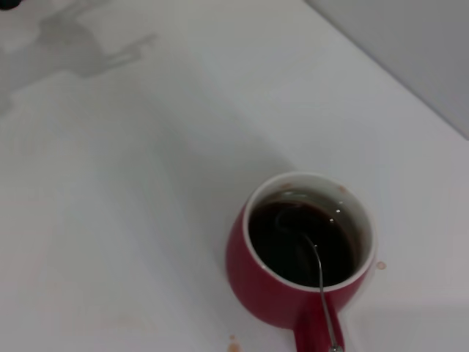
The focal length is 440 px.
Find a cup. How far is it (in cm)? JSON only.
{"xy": [287, 304], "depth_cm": 26.1}
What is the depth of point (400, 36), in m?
0.418
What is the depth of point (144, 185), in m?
0.364
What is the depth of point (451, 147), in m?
0.414
